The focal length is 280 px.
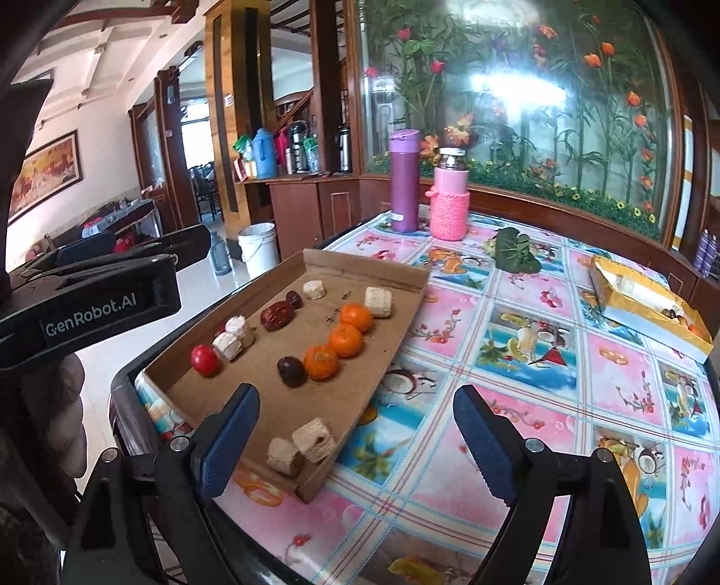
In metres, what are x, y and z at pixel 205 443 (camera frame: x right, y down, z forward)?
(-0.046, 0.040, 0.068)

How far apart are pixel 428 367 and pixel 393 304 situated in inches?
4.26

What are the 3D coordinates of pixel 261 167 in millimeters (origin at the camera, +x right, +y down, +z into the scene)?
(-642, -967, 1614)

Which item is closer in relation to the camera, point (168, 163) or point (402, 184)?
point (402, 184)

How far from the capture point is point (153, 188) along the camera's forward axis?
3.071 meters

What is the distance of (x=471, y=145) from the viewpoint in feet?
3.692

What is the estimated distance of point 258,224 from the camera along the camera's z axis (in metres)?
2.035

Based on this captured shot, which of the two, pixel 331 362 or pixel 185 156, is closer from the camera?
pixel 331 362

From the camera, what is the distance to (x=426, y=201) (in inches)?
52.27

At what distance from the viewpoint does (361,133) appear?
134.5 centimetres

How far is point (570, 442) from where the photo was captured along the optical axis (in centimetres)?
16.7

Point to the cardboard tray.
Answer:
(405, 315)

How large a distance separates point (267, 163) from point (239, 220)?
0.686m

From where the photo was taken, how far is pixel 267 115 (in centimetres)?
175.5

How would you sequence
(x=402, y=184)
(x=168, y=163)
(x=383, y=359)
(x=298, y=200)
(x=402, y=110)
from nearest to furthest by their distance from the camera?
(x=383, y=359) → (x=402, y=184) → (x=402, y=110) → (x=298, y=200) → (x=168, y=163)

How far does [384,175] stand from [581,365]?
4.733 feet

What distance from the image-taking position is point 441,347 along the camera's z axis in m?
0.285

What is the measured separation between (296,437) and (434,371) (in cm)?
14.7

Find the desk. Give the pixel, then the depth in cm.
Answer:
[518,351], 26.8 cm
